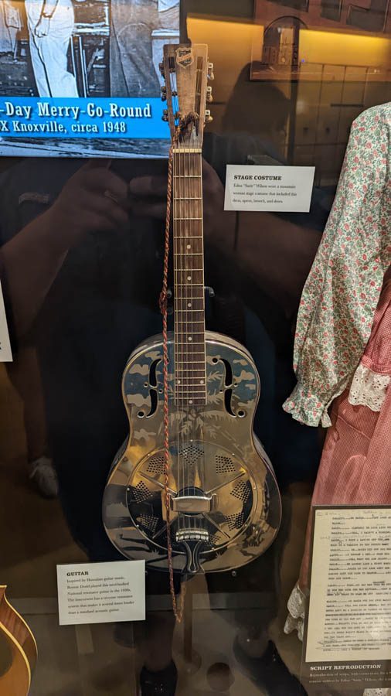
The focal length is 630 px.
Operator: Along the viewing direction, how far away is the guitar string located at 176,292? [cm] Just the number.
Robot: 111
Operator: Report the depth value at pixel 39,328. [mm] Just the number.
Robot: 1244
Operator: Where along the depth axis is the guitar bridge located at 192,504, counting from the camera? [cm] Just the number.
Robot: 122
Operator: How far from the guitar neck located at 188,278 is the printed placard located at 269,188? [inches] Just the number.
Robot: 9
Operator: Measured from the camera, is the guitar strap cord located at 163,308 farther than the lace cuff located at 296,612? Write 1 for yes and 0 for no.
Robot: 0
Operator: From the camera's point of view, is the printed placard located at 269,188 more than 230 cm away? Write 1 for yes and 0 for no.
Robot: 0
